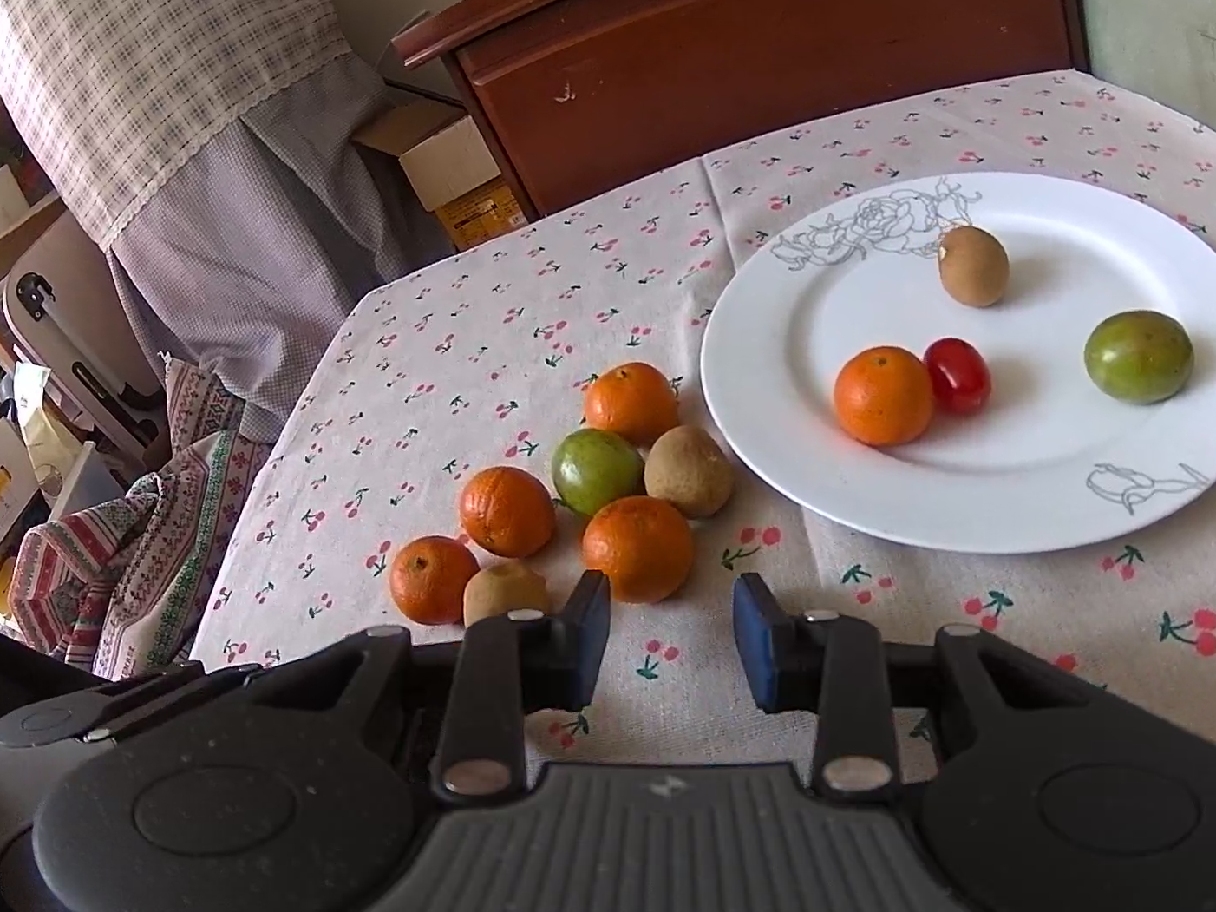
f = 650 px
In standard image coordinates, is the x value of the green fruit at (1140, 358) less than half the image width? no
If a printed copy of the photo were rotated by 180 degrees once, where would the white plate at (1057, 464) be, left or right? left
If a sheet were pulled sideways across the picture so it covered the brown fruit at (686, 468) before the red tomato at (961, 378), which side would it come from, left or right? left
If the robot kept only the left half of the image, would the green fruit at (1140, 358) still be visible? no
